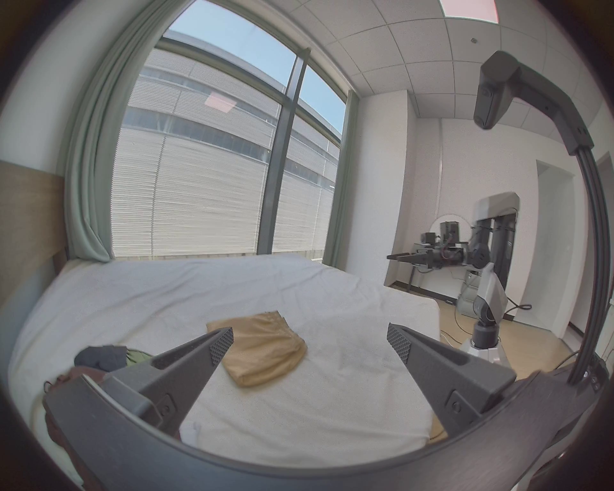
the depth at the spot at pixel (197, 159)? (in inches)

about 40.3 inches

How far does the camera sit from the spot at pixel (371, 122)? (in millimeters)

about 1984 millimeters

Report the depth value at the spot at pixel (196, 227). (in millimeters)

about 1147 millimeters

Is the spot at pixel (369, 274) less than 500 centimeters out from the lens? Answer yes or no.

yes

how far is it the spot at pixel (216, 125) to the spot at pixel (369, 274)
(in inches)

about 90.3 inches

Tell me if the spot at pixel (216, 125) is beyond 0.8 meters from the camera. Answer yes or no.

yes

